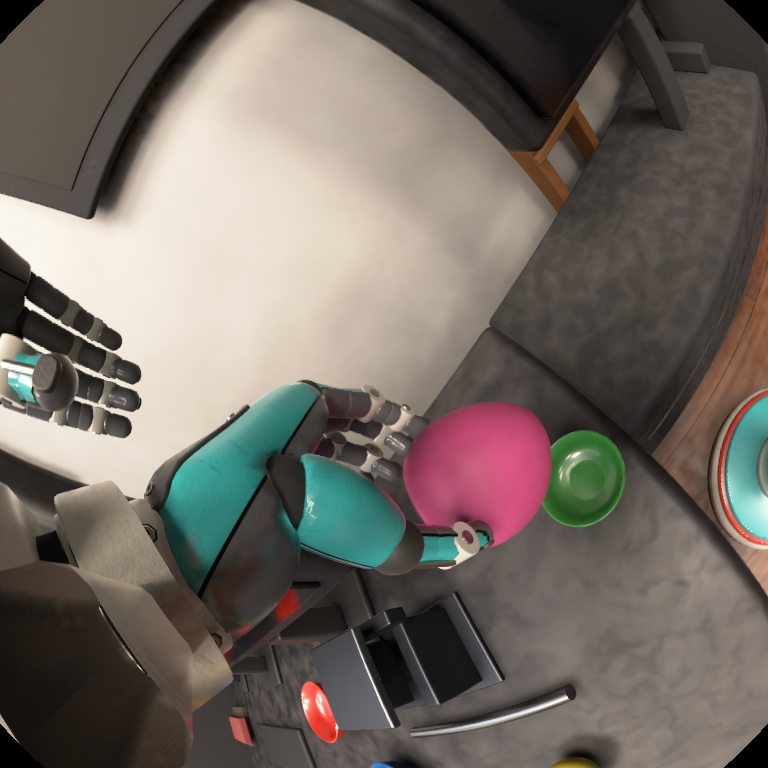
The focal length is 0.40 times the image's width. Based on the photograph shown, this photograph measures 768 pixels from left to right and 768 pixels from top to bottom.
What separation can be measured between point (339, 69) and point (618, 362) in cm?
82.6

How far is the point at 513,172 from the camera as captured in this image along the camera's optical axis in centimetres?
68.9

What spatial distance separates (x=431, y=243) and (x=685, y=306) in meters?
0.616

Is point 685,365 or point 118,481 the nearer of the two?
point 685,365

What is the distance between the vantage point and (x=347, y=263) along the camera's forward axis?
709mm

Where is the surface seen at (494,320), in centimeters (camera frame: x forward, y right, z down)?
(69.6, 26.4, -15.2)

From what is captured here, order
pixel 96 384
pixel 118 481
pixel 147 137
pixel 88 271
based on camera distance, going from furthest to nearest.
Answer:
1. pixel 118 481
2. pixel 88 271
3. pixel 147 137
4. pixel 96 384

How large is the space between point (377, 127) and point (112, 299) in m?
0.743

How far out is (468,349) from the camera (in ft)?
3.289

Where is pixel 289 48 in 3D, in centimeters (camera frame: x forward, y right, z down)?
(35.4, -20.2, -71.8)

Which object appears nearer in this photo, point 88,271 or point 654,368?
point 654,368

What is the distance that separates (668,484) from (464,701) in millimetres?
306

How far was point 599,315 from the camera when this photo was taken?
1.569 ft

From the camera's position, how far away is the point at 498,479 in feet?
0.295

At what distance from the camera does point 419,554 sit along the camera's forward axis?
0.208 ft

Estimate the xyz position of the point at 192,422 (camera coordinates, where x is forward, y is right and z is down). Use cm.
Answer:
(78.8, -56.6, 11.4)

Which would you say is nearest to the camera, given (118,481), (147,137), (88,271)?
(147,137)

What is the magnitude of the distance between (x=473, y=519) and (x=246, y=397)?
0.833m

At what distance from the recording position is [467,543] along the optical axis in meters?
0.075

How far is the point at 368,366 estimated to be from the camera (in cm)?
90.2

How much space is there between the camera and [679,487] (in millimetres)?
152

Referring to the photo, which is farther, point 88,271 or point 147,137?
point 88,271

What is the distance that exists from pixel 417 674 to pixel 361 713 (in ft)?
0.226
